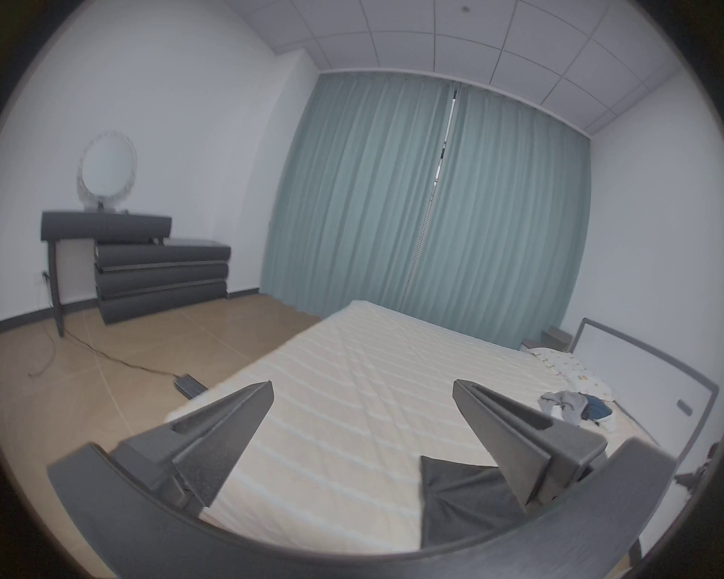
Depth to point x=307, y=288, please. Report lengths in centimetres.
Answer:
206.0cm
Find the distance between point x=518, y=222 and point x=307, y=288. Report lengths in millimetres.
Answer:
2185mm
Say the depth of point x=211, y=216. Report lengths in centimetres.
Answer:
167.3cm
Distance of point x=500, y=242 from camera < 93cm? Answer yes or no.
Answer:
No
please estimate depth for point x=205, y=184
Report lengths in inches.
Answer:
57.7in
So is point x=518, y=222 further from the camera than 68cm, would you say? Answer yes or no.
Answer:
Yes
